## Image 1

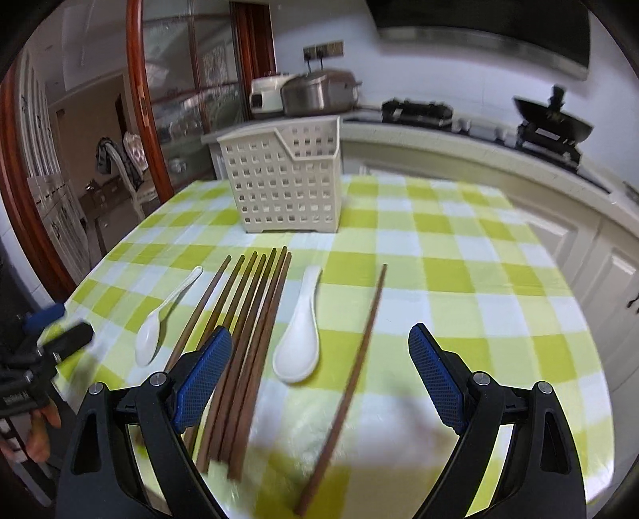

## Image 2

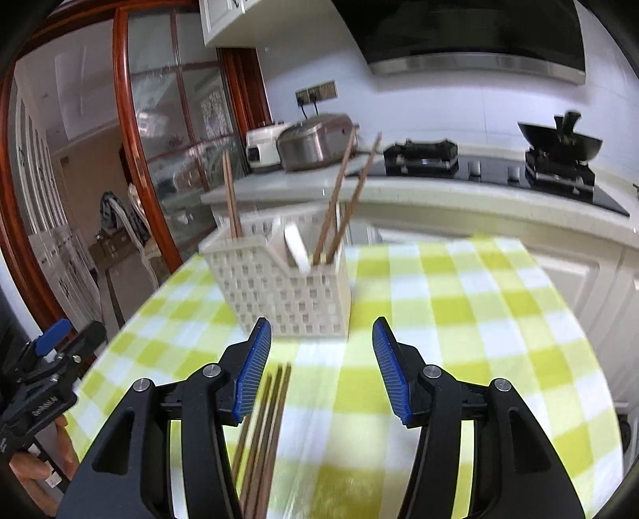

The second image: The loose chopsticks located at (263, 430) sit 7.9 inches from the camera.
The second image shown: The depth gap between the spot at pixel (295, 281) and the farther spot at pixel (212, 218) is 41.6 inches.
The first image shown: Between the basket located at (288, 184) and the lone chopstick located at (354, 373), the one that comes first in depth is the lone chopstick.
